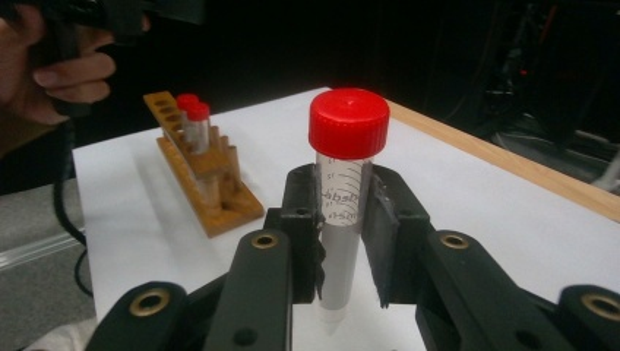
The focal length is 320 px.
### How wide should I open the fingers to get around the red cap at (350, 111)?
Just about 16 mm.

